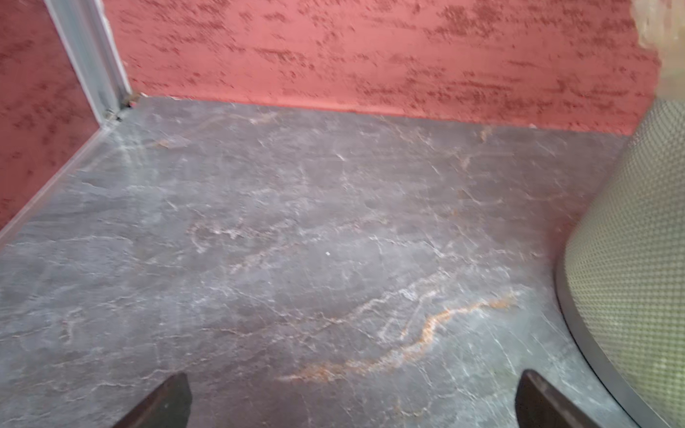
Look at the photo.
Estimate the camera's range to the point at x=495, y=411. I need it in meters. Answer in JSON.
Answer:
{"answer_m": 0.193}
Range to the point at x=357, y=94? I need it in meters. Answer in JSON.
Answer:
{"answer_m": 0.438}
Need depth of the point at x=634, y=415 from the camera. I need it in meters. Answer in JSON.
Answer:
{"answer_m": 0.190}
